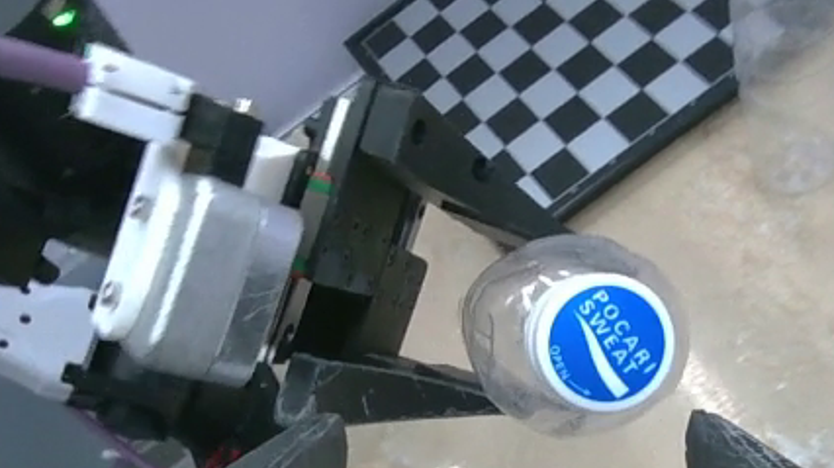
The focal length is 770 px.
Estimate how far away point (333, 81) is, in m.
0.761
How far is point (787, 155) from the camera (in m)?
0.495
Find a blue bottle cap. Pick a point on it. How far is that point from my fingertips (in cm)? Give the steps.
Where the fingertips would meet: at (511, 429), depth ≈ 14.9 cm
Blue bottle cap: at (602, 339), depth ≈ 15.5 cm
Ahead = object depth - fingertip depth = 15.5 - 14.9 = 0.6 cm
Right of the fingertips ≈ 1.8 cm
Down from the fingertips ≈ -1.7 cm
Total distance = √(ahead² + right² + down²) = √(0.6² + 1.8² + (-1.7)²) = 2.5 cm
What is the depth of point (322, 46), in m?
0.730
